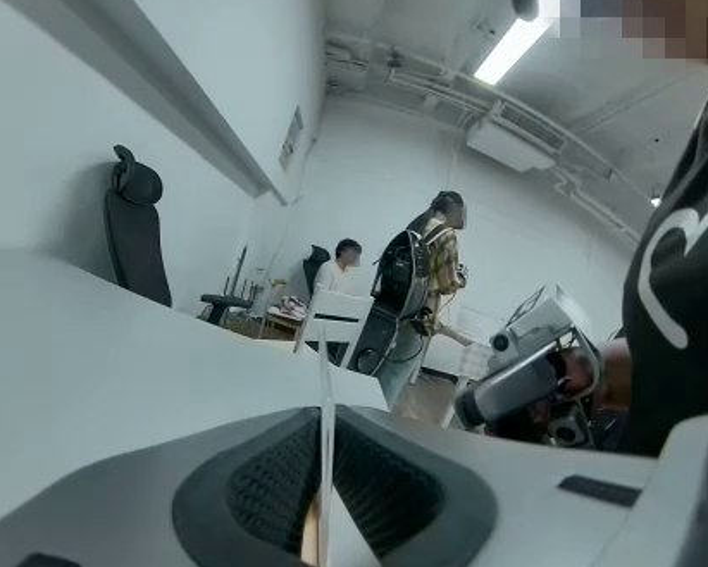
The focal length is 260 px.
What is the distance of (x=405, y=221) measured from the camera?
2811 millimetres

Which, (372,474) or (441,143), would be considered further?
(441,143)

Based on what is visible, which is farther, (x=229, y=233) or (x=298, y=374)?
(x=229, y=233)

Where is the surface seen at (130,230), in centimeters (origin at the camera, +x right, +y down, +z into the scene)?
(-65.9, -16.5, 60.4)

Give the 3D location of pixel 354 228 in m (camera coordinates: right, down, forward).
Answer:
(0.004, -0.593, 2.765)

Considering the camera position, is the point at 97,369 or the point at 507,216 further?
the point at 507,216

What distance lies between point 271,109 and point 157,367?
5.550 ft

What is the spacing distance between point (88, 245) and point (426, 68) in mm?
2925

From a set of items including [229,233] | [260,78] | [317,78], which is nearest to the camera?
[260,78]

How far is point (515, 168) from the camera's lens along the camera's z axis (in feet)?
8.906

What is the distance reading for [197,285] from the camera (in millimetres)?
1502

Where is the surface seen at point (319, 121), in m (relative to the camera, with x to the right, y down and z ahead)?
(-0.354, -1.829, 2.646)

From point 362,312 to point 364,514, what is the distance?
3.760 feet

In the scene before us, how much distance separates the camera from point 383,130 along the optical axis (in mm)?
2715

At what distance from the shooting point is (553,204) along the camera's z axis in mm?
2972

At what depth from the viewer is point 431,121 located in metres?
2.708

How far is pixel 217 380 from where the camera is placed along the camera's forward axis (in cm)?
34.3

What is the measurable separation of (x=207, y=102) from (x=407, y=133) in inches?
96.01

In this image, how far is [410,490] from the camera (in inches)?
2.75

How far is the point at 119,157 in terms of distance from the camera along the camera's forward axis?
0.575 meters

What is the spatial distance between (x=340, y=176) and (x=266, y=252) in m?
1.146

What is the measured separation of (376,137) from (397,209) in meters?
0.859

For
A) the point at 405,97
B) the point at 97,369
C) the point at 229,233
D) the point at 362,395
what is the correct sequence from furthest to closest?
1. the point at 405,97
2. the point at 229,233
3. the point at 362,395
4. the point at 97,369
